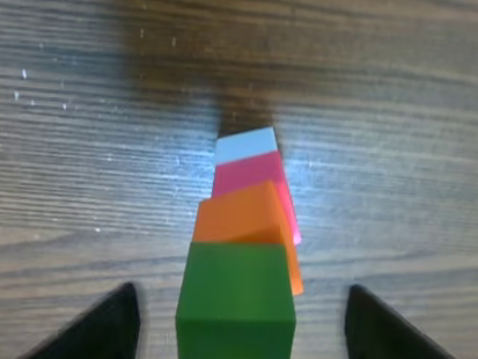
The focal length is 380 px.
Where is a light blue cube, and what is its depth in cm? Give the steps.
Location: (245, 146)
Opposite edges: (215, 153), (274, 136)
Span in the image = sqrt((274 - 215)^2 + (153 - 136)^2) = 61 px
True span: about 2.6 cm
Distance = focal length * true span / span in the image = 380 * 2.6 / 61 = 16.2 cm
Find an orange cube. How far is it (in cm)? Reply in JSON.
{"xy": [241, 220], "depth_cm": 10.9}
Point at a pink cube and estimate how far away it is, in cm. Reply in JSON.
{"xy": [249, 174], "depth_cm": 13.6}
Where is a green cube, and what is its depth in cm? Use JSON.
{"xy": [234, 303], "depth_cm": 8.2}
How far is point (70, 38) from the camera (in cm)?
15.1
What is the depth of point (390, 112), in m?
0.166
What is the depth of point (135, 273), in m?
0.204
